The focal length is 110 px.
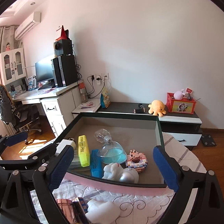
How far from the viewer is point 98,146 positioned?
299 millimetres

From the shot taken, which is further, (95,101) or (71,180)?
(95,101)

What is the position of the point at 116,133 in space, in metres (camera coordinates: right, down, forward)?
(0.014, 0.072, 0.345)

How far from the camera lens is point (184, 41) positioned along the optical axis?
2.675 feet

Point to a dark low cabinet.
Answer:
(124, 106)

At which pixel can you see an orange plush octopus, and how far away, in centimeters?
(156, 106), 98.8 centimeters

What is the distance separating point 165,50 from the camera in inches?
37.44

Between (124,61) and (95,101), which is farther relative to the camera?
(95,101)

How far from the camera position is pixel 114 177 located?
16.6cm

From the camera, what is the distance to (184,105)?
0.965 metres

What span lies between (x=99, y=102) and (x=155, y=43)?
0.986m

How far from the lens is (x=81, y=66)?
129.5 centimetres

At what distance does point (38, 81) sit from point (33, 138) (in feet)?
3.193

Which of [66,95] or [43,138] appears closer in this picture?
[66,95]

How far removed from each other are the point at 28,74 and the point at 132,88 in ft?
6.823

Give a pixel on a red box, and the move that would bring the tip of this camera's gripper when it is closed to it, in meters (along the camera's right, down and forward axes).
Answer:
(180, 103), offset (0.739, -0.139, 0.846)

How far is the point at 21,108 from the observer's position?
117.0cm

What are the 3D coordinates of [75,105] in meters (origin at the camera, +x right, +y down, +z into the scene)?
(-0.443, -0.078, 1.255)

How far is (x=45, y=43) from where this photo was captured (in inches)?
48.96

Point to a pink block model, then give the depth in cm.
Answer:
[137, 160], 22.5 cm

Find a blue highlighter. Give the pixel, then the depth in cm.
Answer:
(95, 162), 23.2 cm

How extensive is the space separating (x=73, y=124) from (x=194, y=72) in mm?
1391

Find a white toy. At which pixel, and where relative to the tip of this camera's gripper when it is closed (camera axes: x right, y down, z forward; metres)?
(120, 173), offset (0.013, 0.071, 0.048)
